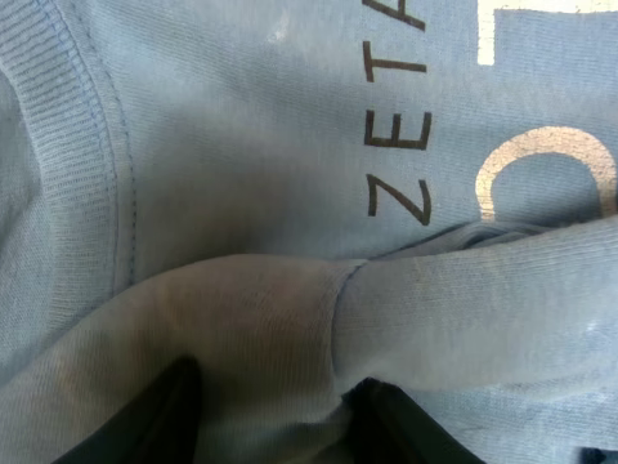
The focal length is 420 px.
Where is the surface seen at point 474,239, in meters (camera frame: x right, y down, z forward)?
(0.038, 0.002, 0.100)

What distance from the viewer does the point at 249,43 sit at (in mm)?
95

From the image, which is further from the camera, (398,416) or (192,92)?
(192,92)

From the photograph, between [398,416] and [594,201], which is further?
[594,201]

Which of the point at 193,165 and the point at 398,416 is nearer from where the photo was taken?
the point at 398,416

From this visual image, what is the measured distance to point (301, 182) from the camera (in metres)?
0.098

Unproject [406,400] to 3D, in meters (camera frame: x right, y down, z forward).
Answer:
(0.017, 0.029, 0.074)

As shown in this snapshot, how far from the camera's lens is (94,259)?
0.308 feet

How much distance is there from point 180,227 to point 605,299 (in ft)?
0.308

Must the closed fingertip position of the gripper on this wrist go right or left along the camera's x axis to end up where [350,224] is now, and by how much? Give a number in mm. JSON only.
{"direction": "right", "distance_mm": 18}

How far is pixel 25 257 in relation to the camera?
3.73 inches

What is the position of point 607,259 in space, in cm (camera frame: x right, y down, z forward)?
(6.2, 0.6, 9.1)

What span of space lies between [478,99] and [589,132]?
0.027 meters

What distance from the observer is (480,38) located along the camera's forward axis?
0.331ft

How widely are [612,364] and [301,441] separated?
70mm

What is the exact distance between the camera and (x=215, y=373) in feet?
0.291

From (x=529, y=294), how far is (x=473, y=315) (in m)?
0.013

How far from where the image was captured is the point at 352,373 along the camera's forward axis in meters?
0.088

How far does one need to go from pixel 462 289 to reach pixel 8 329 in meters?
0.105

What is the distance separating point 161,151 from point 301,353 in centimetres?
5.6

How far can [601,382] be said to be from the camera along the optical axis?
96mm

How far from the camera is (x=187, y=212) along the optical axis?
9.7 cm

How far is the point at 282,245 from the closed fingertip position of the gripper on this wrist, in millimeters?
31

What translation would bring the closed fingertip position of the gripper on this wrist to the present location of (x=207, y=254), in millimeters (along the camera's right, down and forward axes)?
(-16, -29, 4)
